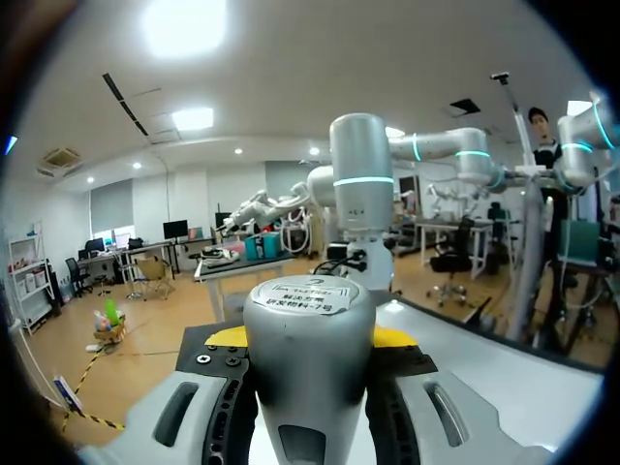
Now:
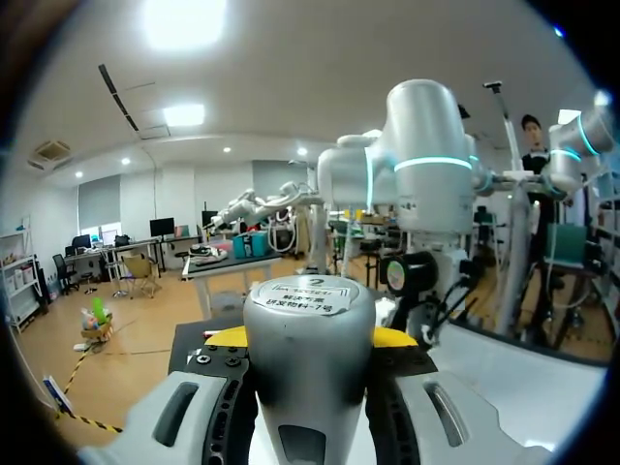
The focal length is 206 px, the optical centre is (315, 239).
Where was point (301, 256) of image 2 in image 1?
[316, 256]
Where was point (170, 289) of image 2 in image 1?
[183, 290]
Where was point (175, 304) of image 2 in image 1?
[189, 305]
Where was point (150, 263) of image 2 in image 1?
[164, 265]
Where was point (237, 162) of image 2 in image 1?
[249, 163]
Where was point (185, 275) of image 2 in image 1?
[197, 277]
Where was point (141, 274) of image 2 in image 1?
[155, 276]
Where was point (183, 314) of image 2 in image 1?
[197, 315]
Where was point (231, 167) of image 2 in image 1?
[243, 168]
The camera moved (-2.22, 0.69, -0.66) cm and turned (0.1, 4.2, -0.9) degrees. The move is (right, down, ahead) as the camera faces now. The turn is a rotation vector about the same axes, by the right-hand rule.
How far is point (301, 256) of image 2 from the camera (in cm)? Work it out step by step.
In image 1: (316, 256)
Lens distortion: small
With the camera's turn undone = (316, 256) rotated by (-0.1, -4.2, 0.9) degrees = (301, 256)
Disparity in x = 301 - 301 = 0 px, too small to triangulate
Depth ≈ 457.0 cm
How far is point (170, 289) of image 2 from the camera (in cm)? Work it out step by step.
In image 1: (183, 290)
Lens distortion: too large to triangulate
Depth ≈ 273.8 cm
